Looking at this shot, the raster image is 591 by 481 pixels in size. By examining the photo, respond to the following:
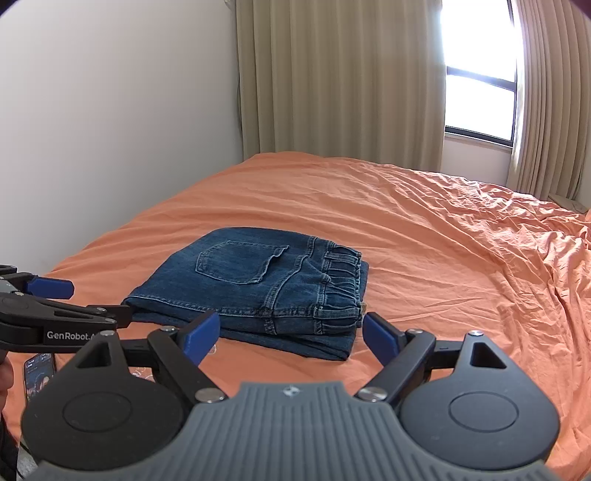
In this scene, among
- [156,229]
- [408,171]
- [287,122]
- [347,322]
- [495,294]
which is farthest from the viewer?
[287,122]

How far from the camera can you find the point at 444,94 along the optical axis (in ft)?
4.237

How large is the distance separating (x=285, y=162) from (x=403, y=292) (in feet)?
2.655

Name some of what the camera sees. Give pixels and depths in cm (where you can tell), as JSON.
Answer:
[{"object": "wrinkled orange sheet", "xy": [462, 241], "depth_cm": 57.0}, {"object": "dark-framed window", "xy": [481, 107]}]

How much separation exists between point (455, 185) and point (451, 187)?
0.041 m

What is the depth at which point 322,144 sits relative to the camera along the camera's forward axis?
1727mm

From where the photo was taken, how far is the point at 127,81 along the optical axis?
2.996 feet

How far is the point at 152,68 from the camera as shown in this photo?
3.358 feet

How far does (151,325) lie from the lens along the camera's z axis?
1.121 feet

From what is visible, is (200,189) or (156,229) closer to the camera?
(156,229)

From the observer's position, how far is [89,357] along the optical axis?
2.59 inches

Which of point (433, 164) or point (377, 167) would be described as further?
point (433, 164)

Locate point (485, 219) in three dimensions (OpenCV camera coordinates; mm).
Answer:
(575, -84, 683)

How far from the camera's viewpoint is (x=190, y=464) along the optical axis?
34mm

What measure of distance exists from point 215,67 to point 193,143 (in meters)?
0.554

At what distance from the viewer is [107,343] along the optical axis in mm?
73

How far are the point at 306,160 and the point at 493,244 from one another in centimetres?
83.8

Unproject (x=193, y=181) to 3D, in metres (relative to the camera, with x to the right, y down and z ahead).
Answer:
(-0.583, -0.391, 1.538)
